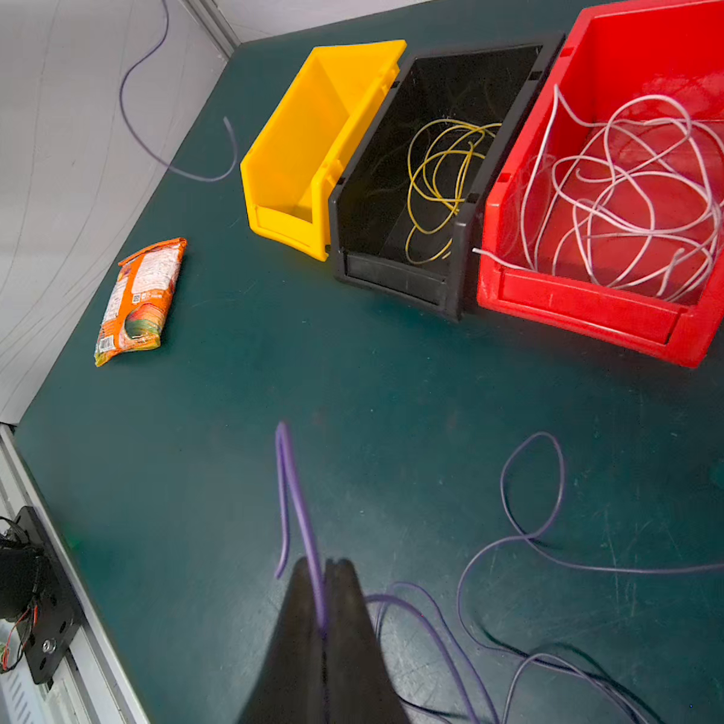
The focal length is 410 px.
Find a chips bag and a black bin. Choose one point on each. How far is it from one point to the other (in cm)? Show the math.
Chips bag: at (131, 325), depth ~ 51.9 cm
Black bin: at (477, 86), depth ~ 34.2 cm
Offset across the image ~ 41.1 cm
Depth offset = 51.9 - 34.2 = 17.7 cm
Straight-line distance = sqrt(offset across the image**2 + depth offset**2) = sqrt(41.1**2 + 17.7**2) = 44.7 cm
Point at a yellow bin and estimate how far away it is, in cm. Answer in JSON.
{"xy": [304, 146], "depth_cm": 43.4}
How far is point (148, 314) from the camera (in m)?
0.51
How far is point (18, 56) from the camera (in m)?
0.55
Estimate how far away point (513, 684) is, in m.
0.22
